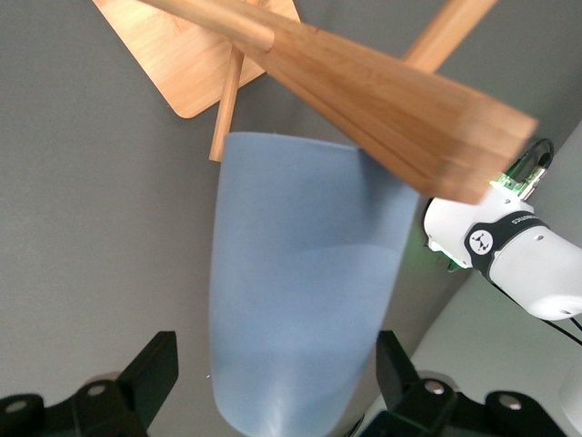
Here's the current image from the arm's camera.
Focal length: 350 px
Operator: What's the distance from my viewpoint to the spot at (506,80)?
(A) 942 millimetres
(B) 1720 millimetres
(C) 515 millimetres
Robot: C
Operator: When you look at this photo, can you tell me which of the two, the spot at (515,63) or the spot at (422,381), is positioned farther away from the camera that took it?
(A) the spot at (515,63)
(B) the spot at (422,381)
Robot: A
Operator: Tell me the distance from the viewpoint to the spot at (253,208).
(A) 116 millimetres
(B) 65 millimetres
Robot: A
